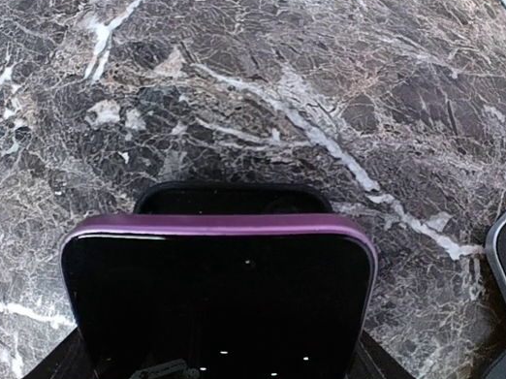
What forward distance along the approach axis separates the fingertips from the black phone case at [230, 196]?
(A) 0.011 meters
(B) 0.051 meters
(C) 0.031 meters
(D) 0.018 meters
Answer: B
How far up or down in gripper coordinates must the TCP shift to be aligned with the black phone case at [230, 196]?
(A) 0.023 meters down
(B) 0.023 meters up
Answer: B
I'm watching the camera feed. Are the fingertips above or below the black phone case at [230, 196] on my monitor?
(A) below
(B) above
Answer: A
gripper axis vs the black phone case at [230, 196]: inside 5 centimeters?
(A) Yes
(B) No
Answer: A
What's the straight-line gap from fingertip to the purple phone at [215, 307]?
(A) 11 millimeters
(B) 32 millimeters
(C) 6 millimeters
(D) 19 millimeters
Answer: B
